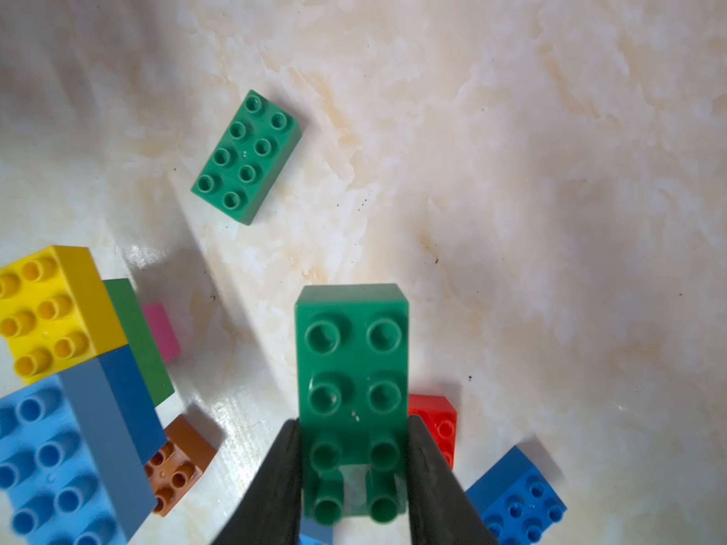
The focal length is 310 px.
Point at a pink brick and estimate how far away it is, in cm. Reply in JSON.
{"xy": [154, 313], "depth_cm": 18.2}
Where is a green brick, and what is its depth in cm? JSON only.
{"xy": [248, 157], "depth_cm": 17.0}
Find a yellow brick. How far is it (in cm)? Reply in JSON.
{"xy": [48, 298], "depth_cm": 12.2}
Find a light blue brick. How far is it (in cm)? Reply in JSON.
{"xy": [52, 432], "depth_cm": 10.8}
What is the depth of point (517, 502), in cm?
17.1
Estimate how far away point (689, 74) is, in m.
0.208
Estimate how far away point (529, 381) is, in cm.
19.8
